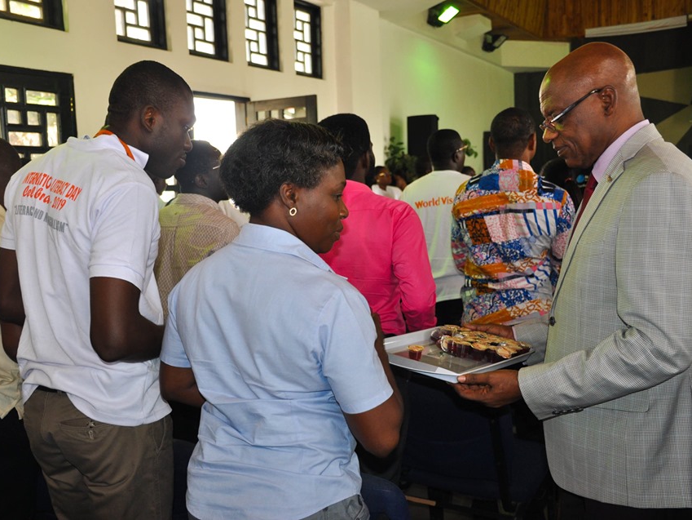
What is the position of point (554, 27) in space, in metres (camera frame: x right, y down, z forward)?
(3.45, -3.84, 10.54)

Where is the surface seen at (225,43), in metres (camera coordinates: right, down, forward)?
(-1.32, -2.37, 6.89)

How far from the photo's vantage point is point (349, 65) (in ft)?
27.5

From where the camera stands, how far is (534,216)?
7.80 feet

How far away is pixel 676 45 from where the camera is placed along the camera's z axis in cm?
1029

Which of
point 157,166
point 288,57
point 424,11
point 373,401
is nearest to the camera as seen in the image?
point 373,401

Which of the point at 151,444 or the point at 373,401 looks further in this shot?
the point at 151,444

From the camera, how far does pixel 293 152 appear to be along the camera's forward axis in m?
1.18

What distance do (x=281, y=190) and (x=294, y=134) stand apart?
0.36 ft

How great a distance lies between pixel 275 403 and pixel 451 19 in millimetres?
9412

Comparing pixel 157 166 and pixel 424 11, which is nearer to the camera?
pixel 157 166

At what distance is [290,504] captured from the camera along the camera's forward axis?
1123mm

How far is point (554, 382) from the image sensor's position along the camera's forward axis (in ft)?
4.48

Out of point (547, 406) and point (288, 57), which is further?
point (288, 57)

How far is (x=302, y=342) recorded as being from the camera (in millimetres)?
1087

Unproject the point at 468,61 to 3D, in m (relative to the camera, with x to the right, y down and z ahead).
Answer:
(2.30, -3.74, 11.98)

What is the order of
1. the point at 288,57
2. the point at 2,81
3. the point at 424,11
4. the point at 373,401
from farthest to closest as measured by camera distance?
1. the point at 424,11
2. the point at 288,57
3. the point at 2,81
4. the point at 373,401

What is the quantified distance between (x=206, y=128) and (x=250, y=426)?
6098 mm

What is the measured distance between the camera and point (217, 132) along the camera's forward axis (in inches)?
276

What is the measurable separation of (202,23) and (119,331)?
6.00 m

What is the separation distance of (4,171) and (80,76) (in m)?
3.47

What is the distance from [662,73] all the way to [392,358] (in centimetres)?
1073

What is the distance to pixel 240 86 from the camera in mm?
7035
